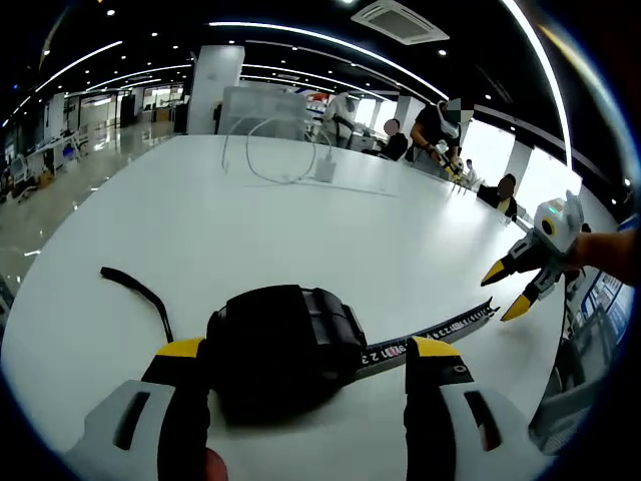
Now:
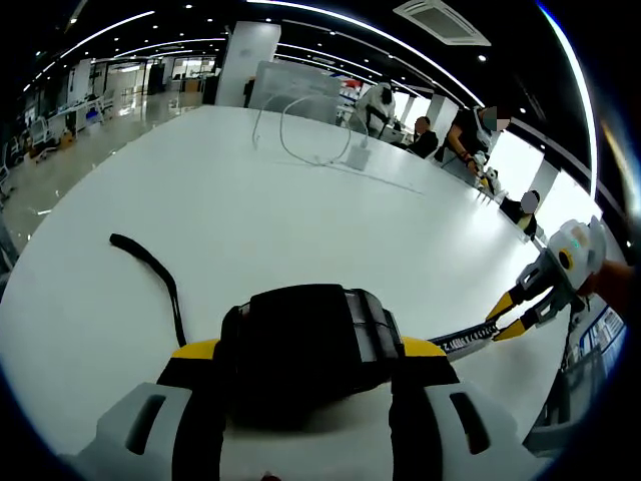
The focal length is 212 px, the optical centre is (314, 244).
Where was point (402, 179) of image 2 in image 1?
[371, 185]
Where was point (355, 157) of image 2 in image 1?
[321, 171]
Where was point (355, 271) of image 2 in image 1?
[329, 276]
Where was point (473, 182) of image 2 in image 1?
[446, 176]
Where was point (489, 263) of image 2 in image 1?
[469, 250]
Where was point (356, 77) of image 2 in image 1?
[321, 90]
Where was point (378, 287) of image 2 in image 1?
[353, 288]
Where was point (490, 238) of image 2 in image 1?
[469, 227]
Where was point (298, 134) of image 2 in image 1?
[268, 155]
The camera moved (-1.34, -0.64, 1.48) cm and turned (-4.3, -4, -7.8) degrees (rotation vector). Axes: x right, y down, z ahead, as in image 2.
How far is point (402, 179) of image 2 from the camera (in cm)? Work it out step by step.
Same point in image 1: (371, 185)
Lens distortion: too large to triangulate
Depth by eye ~ 55.4 cm
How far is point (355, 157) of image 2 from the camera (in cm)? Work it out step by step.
Same point in image 1: (321, 171)
Lens distortion: too large to triangulate
Depth by eye ~ 45.6 cm
